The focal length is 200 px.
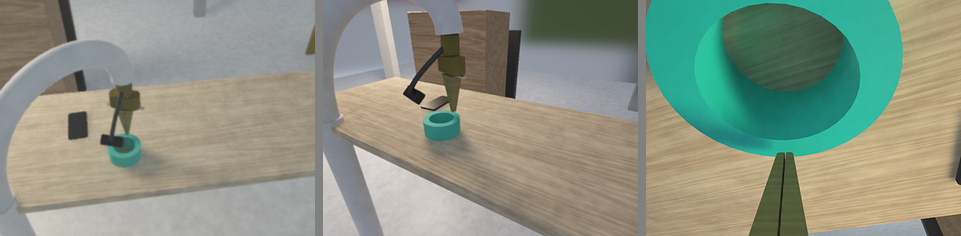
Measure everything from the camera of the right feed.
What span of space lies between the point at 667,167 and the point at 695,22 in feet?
0.706

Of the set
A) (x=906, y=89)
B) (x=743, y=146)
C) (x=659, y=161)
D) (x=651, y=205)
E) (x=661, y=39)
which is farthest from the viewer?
(x=651, y=205)

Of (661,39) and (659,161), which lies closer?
(661,39)

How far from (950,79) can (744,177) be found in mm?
231

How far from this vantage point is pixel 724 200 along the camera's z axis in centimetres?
29.7

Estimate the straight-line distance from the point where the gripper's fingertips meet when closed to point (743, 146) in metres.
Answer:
0.028

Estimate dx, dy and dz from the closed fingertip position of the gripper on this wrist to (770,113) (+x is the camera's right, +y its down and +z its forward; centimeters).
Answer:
(-1.2, -2.7, 1.5)

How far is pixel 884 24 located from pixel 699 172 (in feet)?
0.805

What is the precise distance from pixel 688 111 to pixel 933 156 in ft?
0.794

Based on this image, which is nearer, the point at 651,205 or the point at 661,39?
the point at 661,39

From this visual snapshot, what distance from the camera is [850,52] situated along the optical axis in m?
0.111

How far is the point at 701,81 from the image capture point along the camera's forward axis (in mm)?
99

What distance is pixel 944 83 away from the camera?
15.7cm

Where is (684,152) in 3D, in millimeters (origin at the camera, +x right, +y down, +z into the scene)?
(-123, 36, 212)

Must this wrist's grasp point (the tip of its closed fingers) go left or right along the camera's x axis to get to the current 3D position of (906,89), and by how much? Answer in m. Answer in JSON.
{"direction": "right", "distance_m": 0.091}

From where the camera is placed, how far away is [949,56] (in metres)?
0.141

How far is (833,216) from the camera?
35.4cm

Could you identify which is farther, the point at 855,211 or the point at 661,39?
the point at 855,211

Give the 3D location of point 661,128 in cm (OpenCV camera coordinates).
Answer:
(-12.9, 1.0, 18.6)

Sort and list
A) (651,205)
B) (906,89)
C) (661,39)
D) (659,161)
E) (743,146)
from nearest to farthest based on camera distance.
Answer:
(661,39), (743,146), (906,89), (659,161), (651,205)

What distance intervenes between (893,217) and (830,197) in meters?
0.152

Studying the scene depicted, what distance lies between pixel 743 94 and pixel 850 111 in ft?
0.236

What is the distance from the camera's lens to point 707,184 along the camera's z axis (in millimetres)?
261

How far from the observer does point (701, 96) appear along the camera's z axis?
9.9 cm

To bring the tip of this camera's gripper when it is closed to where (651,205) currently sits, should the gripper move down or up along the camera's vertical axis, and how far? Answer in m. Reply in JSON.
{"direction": "down", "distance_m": 0.105}

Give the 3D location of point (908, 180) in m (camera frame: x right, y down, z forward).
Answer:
(0.137, 0.081, 0.266)

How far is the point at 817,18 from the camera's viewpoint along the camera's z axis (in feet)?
0.396
